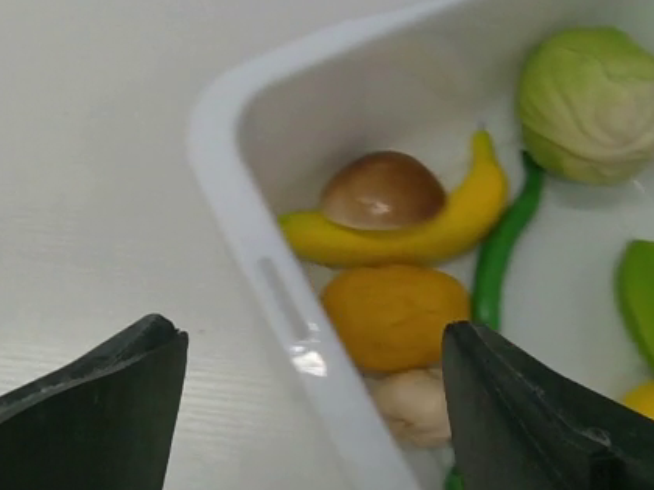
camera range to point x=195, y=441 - 400 mm
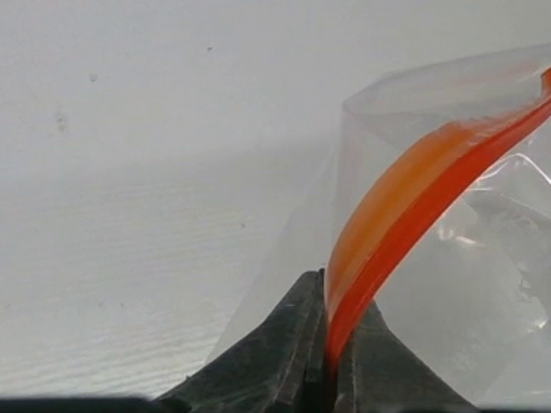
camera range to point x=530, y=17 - 472 mm
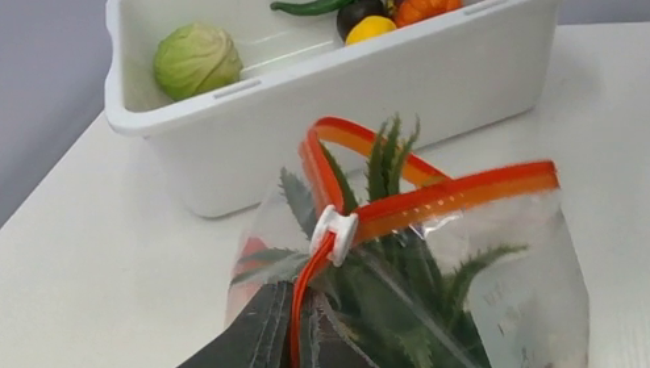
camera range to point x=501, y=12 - 467 mm
